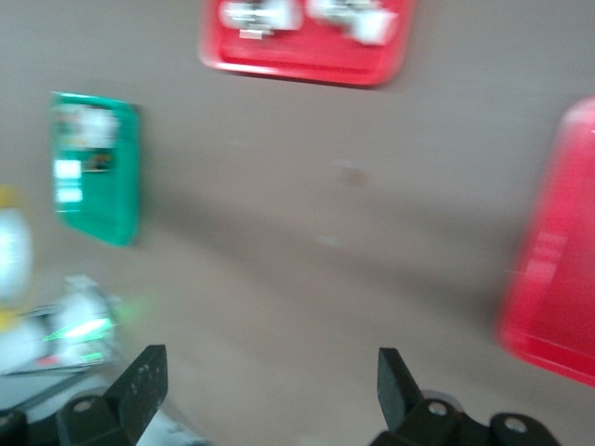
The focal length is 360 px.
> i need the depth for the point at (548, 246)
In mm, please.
448 millimetres
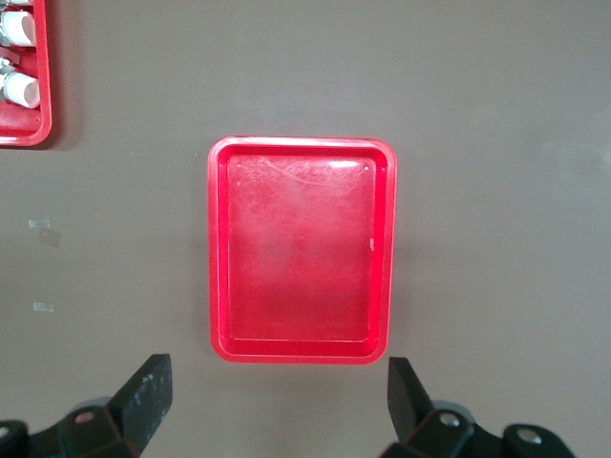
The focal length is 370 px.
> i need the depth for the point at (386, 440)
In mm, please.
603 millimetres
